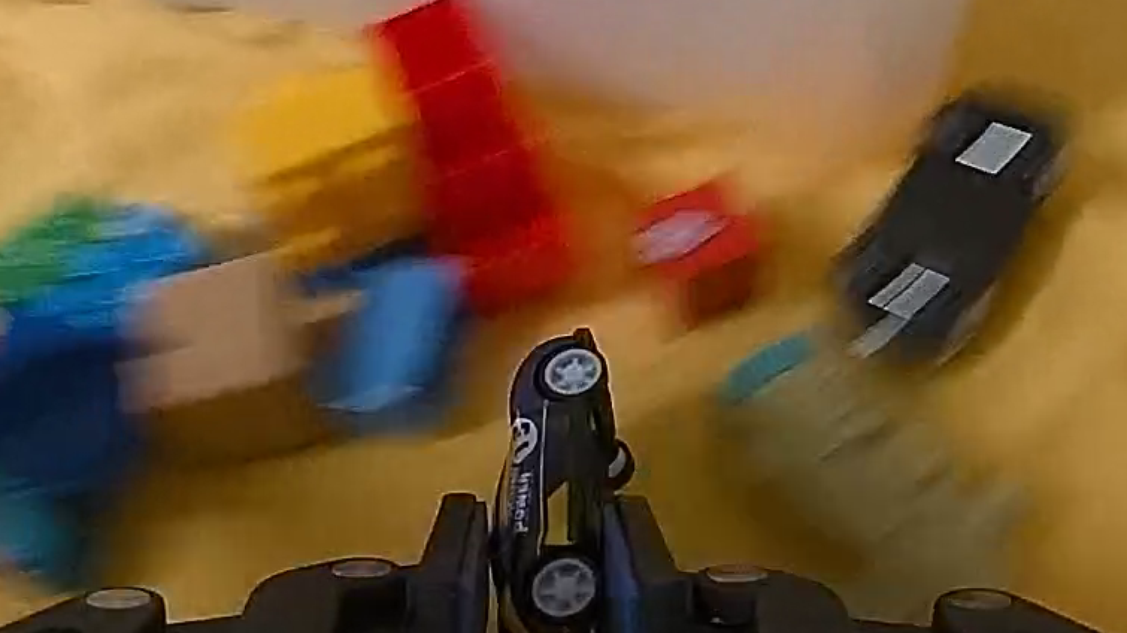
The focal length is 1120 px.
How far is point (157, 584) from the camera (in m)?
0.190
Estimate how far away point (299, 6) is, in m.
0.267
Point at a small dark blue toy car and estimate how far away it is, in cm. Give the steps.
Position in the image: (556, 499)
Opposite edges: (495, 520), (614, 530)
Apparent span = √((614 - 495)² + (530 - 520)²) = 119 px
Real span ≈ 1.4 cm
Distance = focal length · real span / apparent span = 1120 · 1.4 / 119 = 13.2 cm
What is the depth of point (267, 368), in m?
0.188
